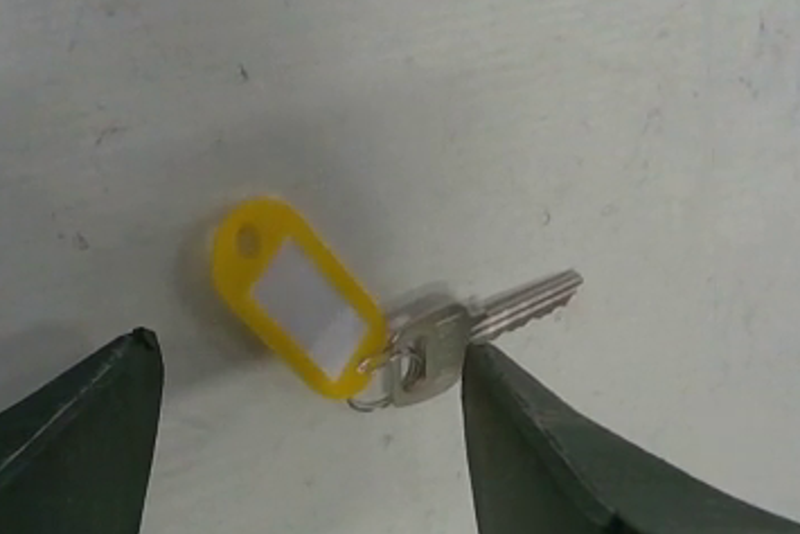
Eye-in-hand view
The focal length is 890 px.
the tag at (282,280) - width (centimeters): 2.1
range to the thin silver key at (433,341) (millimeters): 192
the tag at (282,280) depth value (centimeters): 16.8
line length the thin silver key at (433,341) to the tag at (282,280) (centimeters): 4.1
